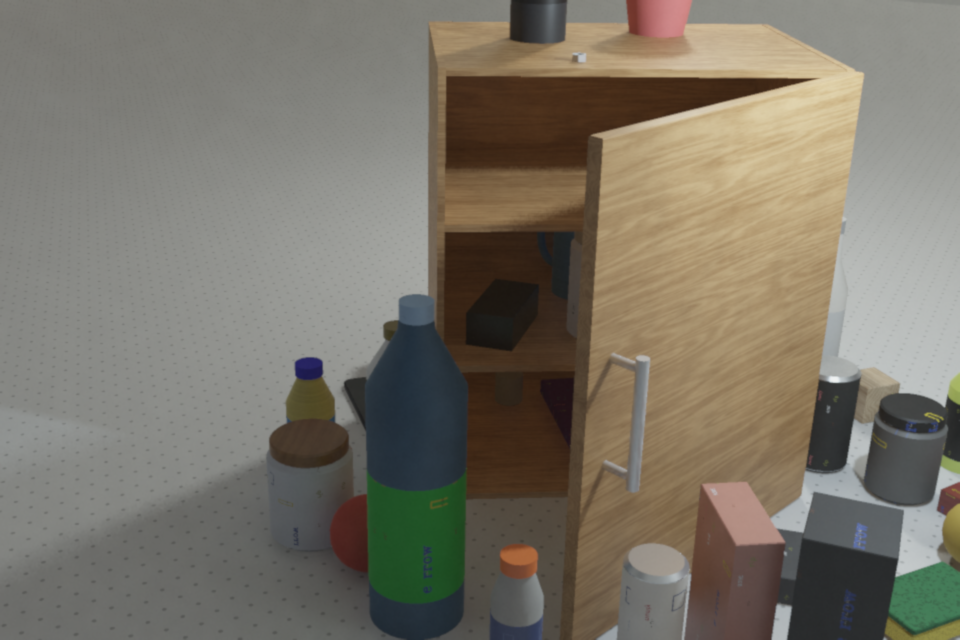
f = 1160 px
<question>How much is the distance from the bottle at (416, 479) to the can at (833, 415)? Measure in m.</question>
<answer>0.55</answer>
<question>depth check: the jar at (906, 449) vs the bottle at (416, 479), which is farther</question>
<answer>jar</answer>
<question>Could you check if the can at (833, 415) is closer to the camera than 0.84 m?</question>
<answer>No</answer>
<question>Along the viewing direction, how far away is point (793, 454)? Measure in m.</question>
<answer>1.23</answer>
